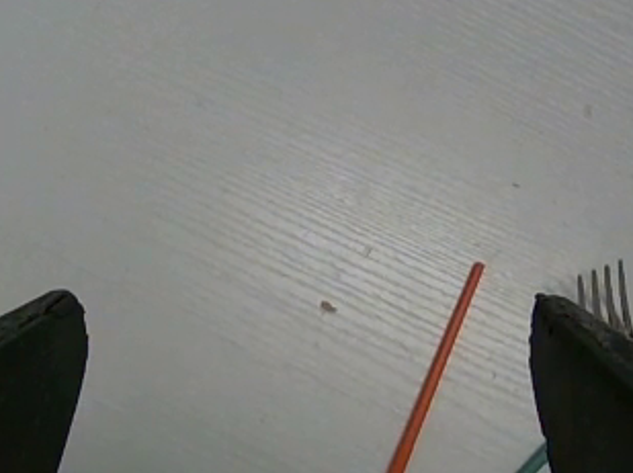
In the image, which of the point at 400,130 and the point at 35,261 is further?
the point at 400,130

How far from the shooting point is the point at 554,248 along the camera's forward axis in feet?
1.166

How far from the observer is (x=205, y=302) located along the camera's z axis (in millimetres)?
341

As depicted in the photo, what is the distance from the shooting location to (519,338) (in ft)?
1.138

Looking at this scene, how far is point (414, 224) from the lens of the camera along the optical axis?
353 millimetres

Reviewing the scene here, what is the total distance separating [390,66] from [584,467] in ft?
0.901

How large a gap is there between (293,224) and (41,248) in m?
0.107

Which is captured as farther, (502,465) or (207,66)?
(207,66)

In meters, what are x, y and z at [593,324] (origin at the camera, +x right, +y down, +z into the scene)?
(0.043, 0.013, 0.123)

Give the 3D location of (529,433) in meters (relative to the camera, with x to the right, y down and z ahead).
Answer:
(0.090, 0.083, 0.339)

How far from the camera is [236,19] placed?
14.41 inches

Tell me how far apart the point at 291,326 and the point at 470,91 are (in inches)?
5.30

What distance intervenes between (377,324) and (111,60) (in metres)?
0.166

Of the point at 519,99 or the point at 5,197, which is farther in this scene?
the point at 519,99

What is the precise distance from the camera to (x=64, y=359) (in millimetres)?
141

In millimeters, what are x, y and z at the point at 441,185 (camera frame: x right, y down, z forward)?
(56, -23, 357)

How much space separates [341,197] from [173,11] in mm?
115

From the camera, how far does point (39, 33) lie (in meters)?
0.359

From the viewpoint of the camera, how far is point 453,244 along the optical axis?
35.3 centimetres

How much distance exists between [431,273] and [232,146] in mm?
103

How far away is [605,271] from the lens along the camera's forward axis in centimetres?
35.5
